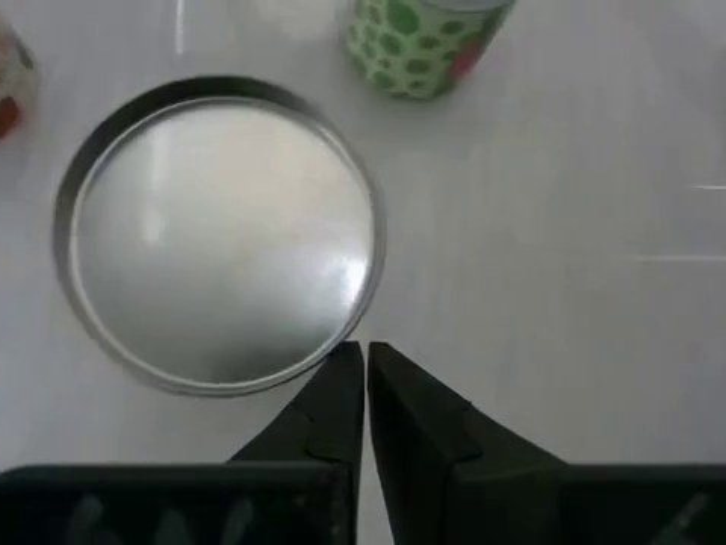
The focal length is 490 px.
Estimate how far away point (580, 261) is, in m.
0.21
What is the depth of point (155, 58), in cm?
20.4
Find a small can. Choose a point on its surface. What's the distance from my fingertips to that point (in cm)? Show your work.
Where the fingertips would meet: pixel (366, 363), depth ≈ 11.0 cm
Small can: pixel (418, 40), depth ≈ 17.2 cm
Forward = object depth - fingertip depth = 17.2 - 11.0 = 6.2 cm
Right of the fingertips ≈ 2.4 cm
Down from the fingertips ≈ -10.3 cm
Distance = sqrt(forward^2 + right^2 + down^2) = sqrt(6.2^2 + 2.4^2 + (-10.3)^2) = 12.3 cm
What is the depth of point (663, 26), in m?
0.23
